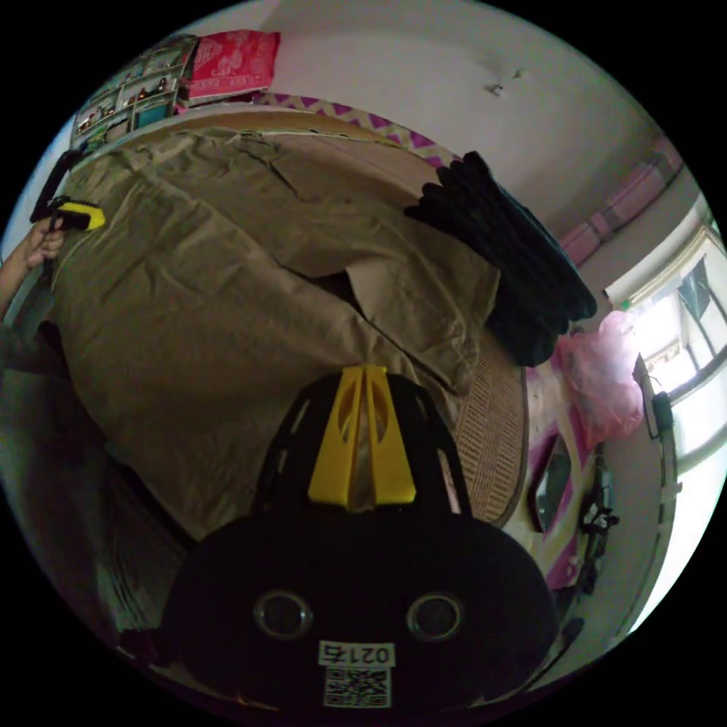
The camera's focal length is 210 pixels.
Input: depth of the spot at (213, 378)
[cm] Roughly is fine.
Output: 14
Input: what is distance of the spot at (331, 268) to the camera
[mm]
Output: 247
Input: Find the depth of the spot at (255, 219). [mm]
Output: 225
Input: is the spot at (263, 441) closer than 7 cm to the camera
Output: nope
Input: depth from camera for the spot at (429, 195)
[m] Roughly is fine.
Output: 0.33
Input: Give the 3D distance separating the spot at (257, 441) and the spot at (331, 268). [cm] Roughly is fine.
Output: 21
